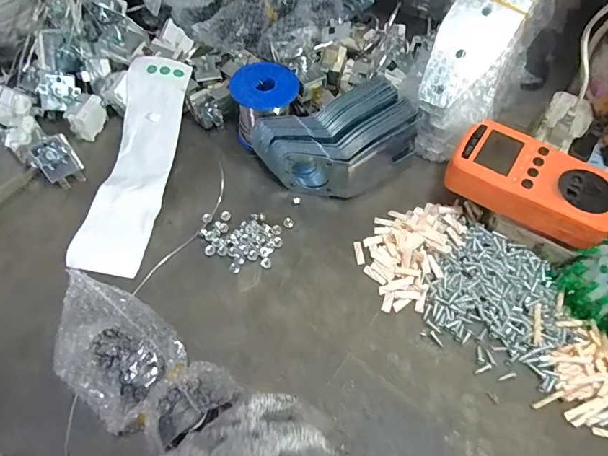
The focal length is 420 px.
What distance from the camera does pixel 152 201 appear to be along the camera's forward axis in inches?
14.74

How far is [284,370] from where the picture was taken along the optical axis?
31.7 cm

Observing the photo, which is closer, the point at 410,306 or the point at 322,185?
the point at 410,306

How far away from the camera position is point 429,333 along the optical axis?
327 millimetres

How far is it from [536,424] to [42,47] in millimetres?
531

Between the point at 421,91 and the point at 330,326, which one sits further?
the point at 421,91

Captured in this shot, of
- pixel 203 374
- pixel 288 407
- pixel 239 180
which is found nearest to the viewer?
pixel 288 407

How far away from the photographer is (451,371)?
0.313 meters

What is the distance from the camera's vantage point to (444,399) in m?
0.303

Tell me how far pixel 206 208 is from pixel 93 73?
0.186 metres

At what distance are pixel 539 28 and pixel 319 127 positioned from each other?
23.4 cm

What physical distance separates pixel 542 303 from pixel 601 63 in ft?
0.833

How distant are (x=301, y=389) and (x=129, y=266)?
173mm

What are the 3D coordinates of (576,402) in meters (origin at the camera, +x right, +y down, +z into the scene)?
(0.195, 0.125, 0.298)

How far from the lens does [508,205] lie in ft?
1.091

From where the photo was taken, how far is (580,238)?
0.318 metres

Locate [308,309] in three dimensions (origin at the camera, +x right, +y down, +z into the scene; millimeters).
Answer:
(4, 66, 340)

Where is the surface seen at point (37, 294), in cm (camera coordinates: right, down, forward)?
(-21.2, 5.3, 33.3)

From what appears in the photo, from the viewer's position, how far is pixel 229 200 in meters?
0.385

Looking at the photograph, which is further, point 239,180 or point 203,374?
point 239,180

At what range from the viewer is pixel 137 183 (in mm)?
379

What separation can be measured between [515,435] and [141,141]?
1.291 feet

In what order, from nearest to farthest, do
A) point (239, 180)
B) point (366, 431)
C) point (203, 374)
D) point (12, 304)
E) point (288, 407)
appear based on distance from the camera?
1. point (288, 407)
2. point (203, 374)
3. point (366, 431)
4. point (12, 304)
5. point (239, 180)
